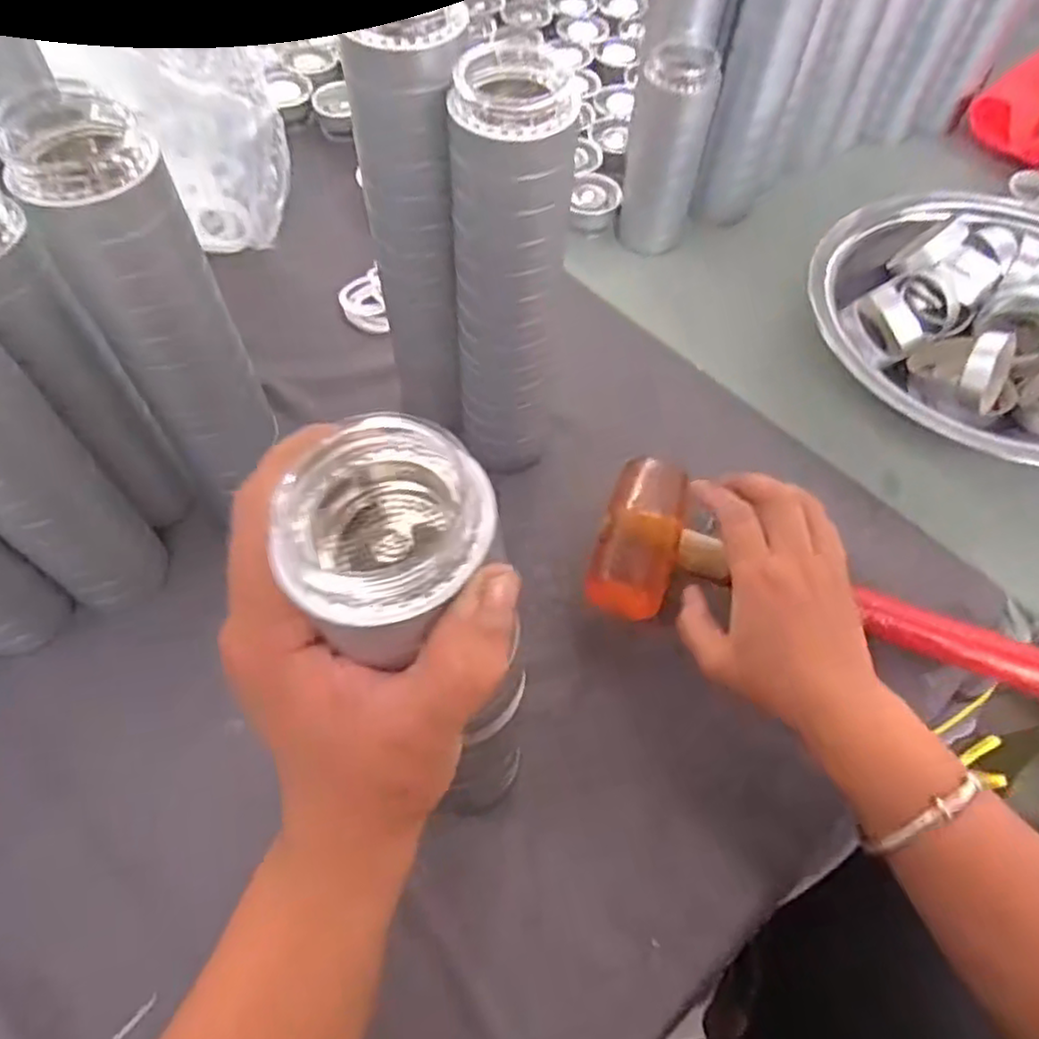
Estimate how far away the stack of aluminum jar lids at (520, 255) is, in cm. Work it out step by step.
Edge pixels: (512, 40), (512, 471)
Real size ≈ 27.3 cm
Apparent size = 471 − 40 = 431 px
Focal length ≈ 710 px
Distance from the camera = focal length × real size ÷ apparent size = 710 × 27.3 ÷ 431 = 45.0 cm
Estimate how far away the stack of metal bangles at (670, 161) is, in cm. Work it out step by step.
Edge pixels: (689, 40), (636, 252)
Real size ≈ 20.0 cm
Apparent size = √((689 − 636)² + (252 − 40)²) = 219 px
Distance from the camera = focal length × real size ÷ apparent size = 710 × 20.0 ÷ 219 = 64.8 cm
